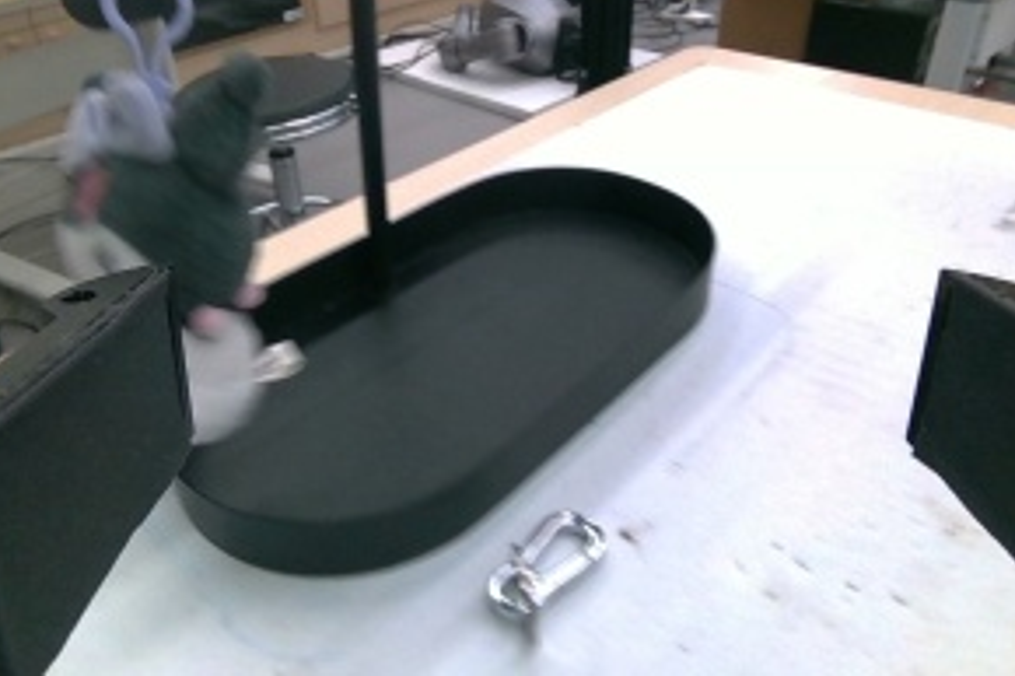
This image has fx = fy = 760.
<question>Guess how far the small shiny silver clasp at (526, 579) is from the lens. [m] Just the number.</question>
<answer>0.256</answer>
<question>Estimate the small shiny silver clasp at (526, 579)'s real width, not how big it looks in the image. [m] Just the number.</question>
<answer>0.019</answer>
